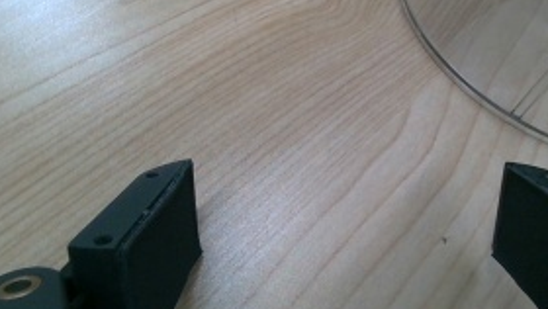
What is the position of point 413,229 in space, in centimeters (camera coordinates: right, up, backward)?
(3.7, -2.0, -10.8)

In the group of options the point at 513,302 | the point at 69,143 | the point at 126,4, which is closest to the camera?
the point at 513,302

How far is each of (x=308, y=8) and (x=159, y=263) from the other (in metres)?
0.107

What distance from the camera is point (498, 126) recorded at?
0.125m

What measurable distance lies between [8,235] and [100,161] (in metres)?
0.027

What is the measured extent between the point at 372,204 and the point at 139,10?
99 mm

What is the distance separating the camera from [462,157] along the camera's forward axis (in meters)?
0.119

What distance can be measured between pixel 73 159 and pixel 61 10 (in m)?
0.058

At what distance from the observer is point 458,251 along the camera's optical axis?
0.105m

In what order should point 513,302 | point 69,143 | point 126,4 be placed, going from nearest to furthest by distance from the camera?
point 513,302 → point 69,143 → point 126,4

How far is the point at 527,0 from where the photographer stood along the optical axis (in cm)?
15.5

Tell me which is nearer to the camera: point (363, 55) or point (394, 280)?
point (394, 280)

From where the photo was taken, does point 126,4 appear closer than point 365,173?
No

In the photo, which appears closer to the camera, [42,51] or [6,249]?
[6,249]

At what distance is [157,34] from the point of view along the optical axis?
0.140 meters

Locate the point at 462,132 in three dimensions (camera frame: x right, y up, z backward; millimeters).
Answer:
(57, 7, -124)

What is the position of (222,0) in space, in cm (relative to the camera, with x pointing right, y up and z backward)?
(-1.7, 5.3, -14.9)

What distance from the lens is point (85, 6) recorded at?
14.6 cm

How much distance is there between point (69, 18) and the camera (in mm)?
143

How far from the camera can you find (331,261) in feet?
0.340

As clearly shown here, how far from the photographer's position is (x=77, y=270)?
65 millimetres

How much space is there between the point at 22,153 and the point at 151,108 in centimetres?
3.5

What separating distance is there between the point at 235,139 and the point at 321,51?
43mm
